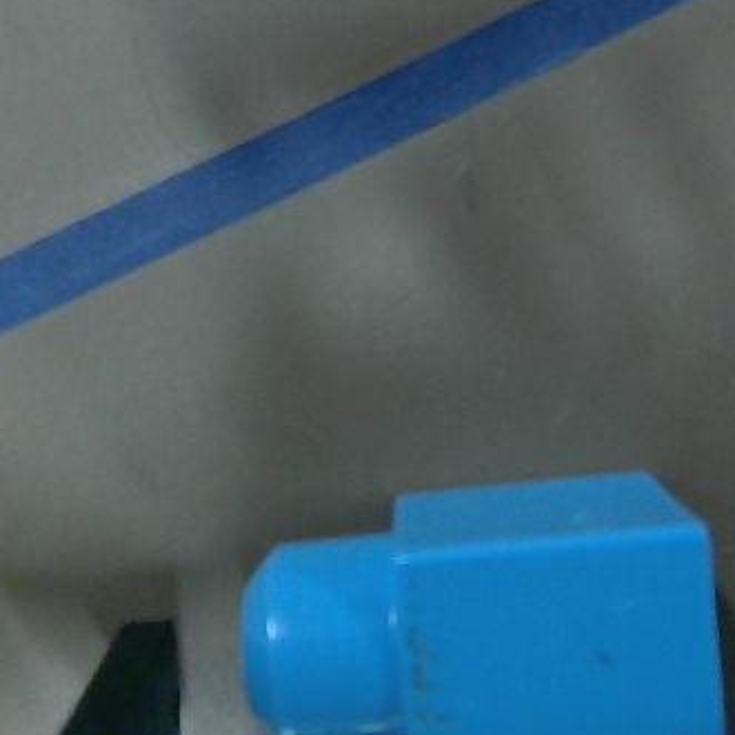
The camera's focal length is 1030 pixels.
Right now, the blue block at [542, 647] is 0.045m from the gripper tips.
